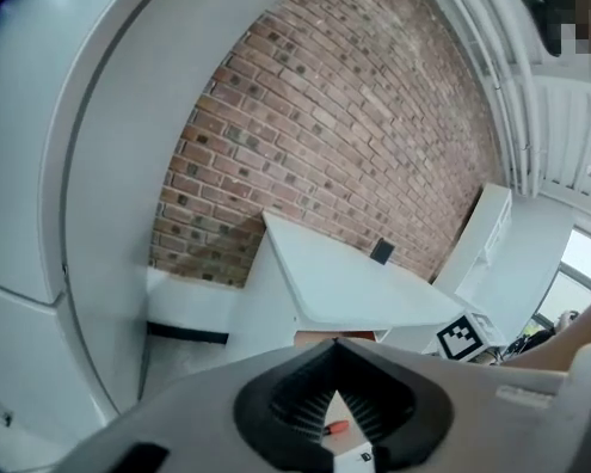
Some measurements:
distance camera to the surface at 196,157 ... 648 millimetres
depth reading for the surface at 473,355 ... 124 millimetres
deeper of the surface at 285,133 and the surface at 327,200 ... the surface at 327,200
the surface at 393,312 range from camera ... 390 millimetres
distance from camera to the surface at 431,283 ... 1602 millimetres
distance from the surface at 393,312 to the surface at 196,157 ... 841 millimetres
